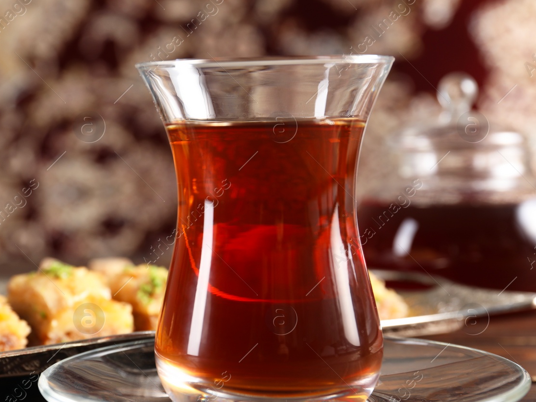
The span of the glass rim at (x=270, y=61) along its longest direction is 6 centimetres.
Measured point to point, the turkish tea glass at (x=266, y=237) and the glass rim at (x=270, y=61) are 4 centimetres apart.
